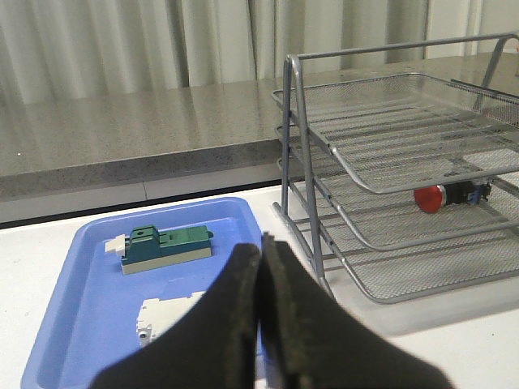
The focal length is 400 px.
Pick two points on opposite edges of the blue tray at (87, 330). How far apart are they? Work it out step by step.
True span ~ 32.4 cm
Edges: (30, 355), (214, 199)
Span in pixels = sqrt((214 - 30)**2 + (355 - 199)**2) = 241 px
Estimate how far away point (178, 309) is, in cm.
41.4
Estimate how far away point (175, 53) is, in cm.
113.9
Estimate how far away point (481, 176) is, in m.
0.382
